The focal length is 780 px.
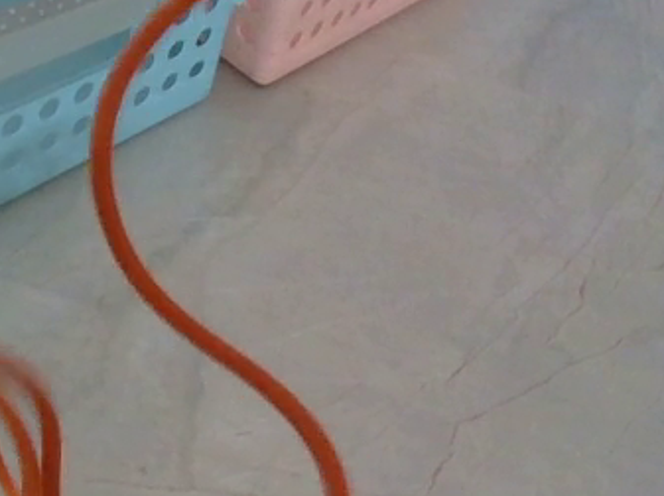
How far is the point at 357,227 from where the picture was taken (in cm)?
31.5

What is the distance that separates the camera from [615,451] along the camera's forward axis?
0.28m

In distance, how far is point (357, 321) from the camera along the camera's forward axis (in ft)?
0.93

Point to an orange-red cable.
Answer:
[103, 158]

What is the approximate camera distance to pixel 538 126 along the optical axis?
39.4 cm

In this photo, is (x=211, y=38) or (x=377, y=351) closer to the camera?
(x=377, y=351)

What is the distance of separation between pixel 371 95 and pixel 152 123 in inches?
4.31

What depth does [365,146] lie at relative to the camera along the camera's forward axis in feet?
1.14

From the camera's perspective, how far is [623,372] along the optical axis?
0.30m

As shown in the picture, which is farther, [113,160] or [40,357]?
[113,160]

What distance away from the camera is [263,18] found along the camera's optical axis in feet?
1.06

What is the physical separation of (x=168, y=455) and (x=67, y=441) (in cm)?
3.0

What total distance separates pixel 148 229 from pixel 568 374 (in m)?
0.17

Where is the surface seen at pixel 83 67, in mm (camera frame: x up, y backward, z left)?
(57, -252, 80)

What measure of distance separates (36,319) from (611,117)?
30.8 centimetres

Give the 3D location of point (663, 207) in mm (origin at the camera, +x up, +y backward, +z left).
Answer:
(18, -379, -157)

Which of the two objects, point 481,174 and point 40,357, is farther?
point 481,174

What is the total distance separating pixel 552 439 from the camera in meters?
0.27
